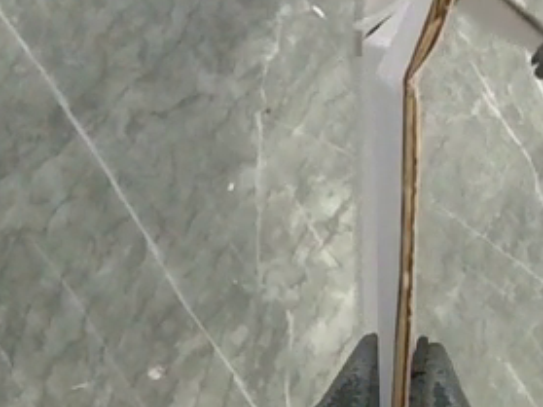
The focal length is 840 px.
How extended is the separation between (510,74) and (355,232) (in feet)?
0.561

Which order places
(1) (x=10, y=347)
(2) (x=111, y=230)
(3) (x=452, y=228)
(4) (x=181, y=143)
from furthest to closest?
(3) (x=452, y=228) → (4) (x=181, y=143) → (2) (x=111, y=230) → (1) (x=10, y=347)

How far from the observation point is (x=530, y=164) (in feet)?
1.601

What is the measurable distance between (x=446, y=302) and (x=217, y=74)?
164 millimetres

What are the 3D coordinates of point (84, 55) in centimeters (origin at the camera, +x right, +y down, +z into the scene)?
(-8.4, -6.8, 42.1)

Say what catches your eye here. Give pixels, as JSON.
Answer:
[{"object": "thin cardboard", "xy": [409, 174]}]

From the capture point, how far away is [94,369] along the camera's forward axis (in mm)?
355

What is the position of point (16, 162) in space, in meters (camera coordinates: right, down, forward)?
(-0.105, -0.016, 0.386)

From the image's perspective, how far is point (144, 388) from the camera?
35.7 centimetres

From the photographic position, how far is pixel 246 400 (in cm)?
36.8

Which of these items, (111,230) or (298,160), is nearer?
(111,230)

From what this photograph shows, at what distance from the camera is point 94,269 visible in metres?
0.374

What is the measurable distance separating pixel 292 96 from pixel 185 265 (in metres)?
0.116

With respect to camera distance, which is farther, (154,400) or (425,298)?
(425,298)

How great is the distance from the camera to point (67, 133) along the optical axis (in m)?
0.399

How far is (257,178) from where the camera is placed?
421 mm

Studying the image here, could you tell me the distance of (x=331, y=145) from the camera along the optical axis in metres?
0.445

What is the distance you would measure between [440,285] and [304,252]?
0.075 m
